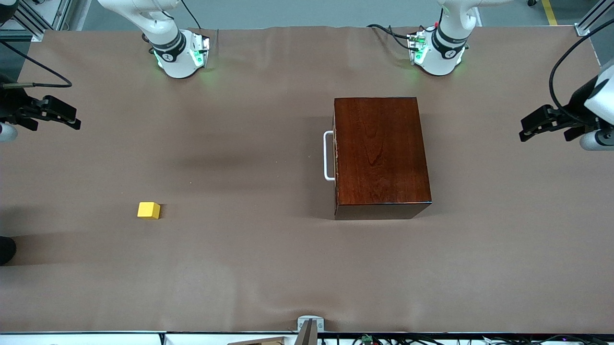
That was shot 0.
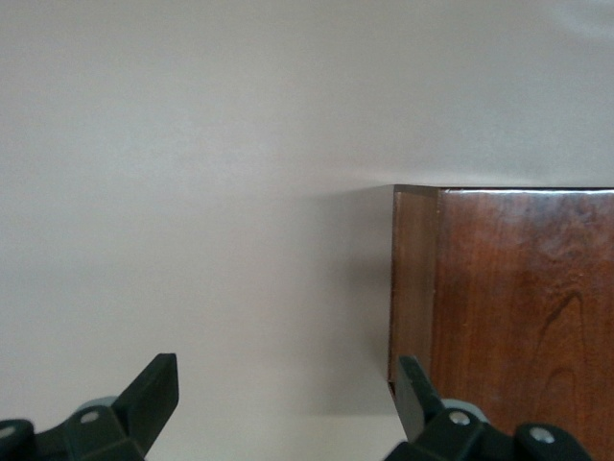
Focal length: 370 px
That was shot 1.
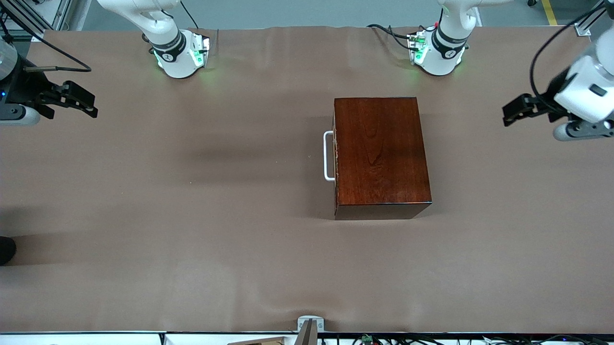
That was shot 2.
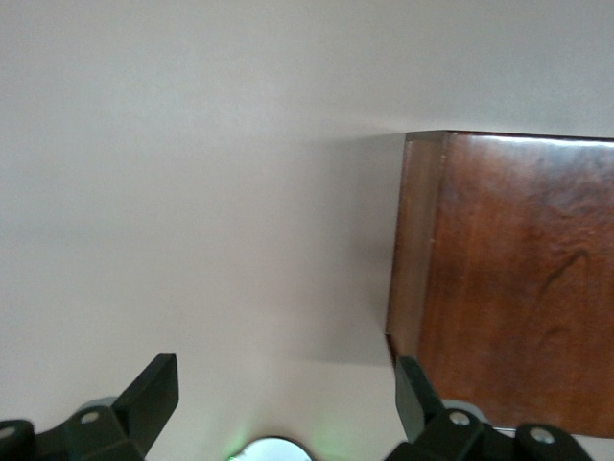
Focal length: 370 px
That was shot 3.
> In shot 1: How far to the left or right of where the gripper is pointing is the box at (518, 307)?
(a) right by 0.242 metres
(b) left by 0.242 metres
(a)
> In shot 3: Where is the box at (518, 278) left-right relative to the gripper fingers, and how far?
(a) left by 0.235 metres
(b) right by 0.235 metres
(b)
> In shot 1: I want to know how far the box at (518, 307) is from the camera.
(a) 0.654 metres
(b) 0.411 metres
(b)
